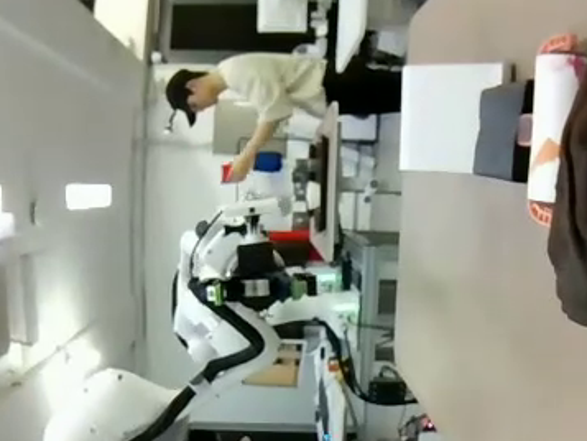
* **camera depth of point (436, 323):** 2.6 ft
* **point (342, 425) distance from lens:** 7.7 ft
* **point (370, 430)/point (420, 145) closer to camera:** point (420, 145)
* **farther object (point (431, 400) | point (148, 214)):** point (148, 214)
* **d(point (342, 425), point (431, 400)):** 5.5 ft
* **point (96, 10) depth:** 18.0 ft
